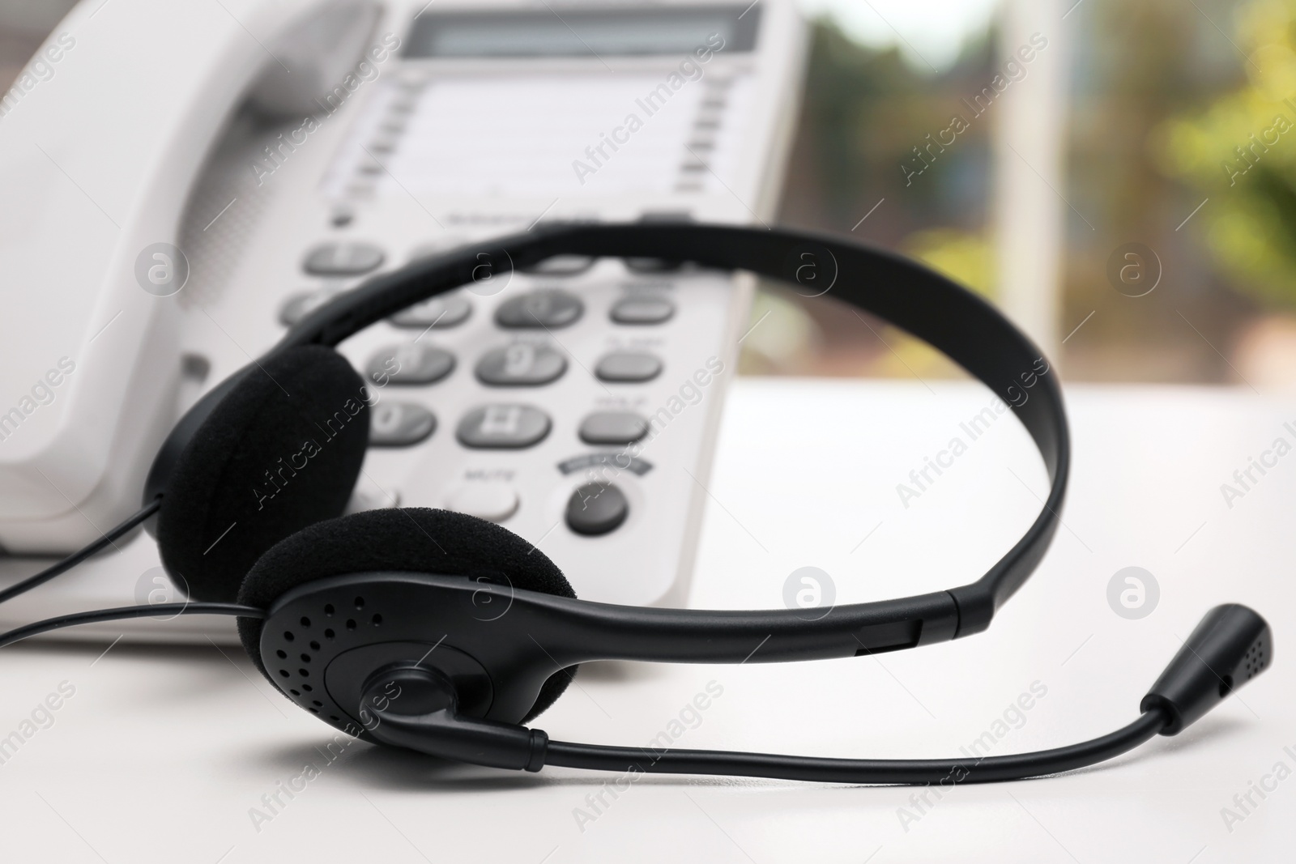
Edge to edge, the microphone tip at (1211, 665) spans 1 cm.
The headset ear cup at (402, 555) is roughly 4 cm across.
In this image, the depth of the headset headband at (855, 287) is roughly 34 cm.
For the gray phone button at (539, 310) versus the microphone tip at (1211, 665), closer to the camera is the microphone tip.
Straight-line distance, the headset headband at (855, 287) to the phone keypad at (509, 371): 8 cm.
